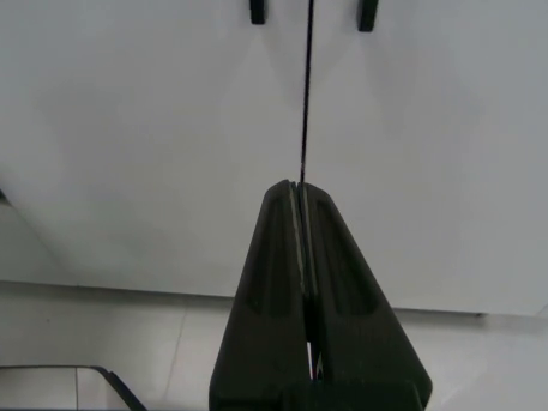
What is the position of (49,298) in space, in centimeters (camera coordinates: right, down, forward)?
(-46.6, 19.4, 80.4)

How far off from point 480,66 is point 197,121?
27.9 centimetres

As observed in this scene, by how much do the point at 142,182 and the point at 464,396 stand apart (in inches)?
26.75

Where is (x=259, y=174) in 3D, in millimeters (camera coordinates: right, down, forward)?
(-17, -38, 474)

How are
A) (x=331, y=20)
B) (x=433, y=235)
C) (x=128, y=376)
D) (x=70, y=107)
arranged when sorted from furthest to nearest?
(x=128, y=376) > (x=433, y=235) > (x=70, y=107) > (x=331, y=20)

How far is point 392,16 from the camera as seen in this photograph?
0.326 m

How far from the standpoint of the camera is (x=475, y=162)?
0.449 meters

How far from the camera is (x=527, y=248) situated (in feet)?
1.897

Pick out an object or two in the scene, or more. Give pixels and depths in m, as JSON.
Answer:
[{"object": "white cabinet doors", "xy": [185, 122], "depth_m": 0.417}]

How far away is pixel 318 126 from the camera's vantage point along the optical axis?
415mm

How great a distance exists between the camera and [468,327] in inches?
31.15

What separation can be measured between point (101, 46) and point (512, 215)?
0.524 m

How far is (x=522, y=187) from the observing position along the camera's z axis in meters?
0.479

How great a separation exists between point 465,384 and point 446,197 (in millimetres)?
443

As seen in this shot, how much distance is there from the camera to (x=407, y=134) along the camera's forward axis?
42.0cm

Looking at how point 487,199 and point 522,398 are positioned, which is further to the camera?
point 522,398

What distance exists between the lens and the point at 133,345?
29.64 inches

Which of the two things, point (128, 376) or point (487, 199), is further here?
point (128, 376)
